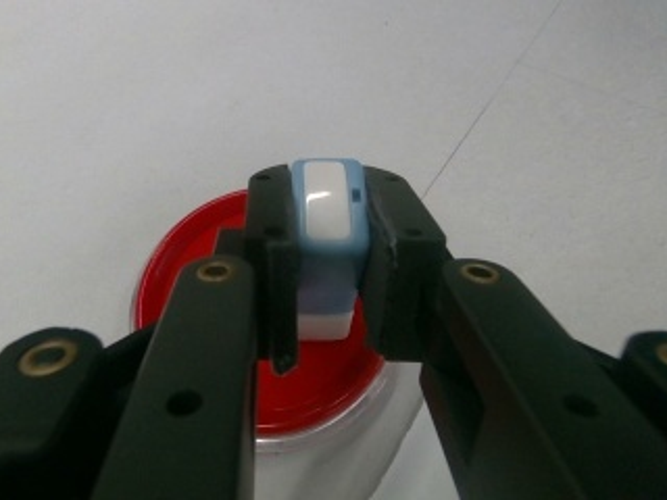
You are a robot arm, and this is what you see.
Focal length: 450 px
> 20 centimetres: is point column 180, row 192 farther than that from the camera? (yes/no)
no
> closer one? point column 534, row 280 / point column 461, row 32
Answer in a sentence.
The closer one is point column 534, row 280.
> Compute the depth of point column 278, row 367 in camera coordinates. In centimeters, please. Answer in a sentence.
Point column 278, row 367 sits about 9.1 centimetres away.
